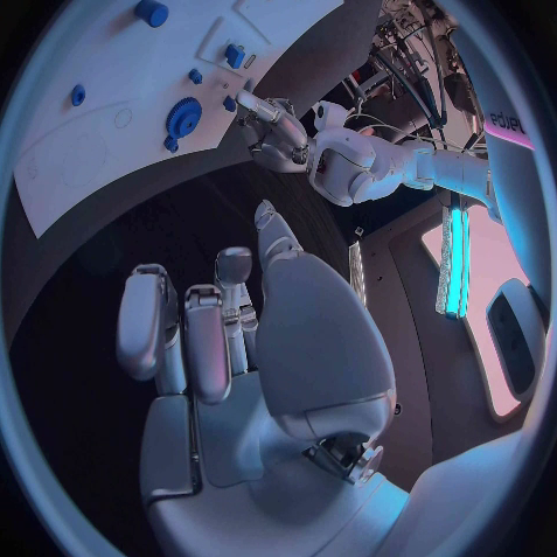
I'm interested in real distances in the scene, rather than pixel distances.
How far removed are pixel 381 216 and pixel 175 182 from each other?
10.119 feet

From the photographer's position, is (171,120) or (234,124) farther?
(234,124)

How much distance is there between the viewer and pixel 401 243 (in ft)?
6.324

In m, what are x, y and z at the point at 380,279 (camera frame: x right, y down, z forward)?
(1.306, 0.013, 1.786)

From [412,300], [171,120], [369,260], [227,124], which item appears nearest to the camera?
[171,120]

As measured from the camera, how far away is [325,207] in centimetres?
238.6

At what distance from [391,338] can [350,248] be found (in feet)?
5.597

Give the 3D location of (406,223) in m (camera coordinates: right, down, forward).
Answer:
(2.192, -0.742, 2.107)

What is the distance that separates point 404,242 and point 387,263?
0.465m

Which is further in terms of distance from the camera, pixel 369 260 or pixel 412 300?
pixel 369 260

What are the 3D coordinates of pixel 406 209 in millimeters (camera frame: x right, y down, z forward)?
(2423, -1030, 2287)

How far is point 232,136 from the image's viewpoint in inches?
13.56

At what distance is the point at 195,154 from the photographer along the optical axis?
0.945 ft

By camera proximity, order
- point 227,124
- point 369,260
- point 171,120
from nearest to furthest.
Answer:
point 171,120
point 227,124
point 369,260

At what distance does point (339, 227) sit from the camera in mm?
2601

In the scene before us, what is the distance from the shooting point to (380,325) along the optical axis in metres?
1.398

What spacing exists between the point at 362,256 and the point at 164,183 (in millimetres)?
2601

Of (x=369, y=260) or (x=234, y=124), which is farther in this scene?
(x=369, y=260)

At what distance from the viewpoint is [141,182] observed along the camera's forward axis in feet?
0.668

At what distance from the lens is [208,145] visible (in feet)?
0.954

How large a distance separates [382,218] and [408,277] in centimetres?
131.9

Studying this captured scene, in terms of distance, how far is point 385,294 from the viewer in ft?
5.185

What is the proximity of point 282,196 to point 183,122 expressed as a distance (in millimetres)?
1292
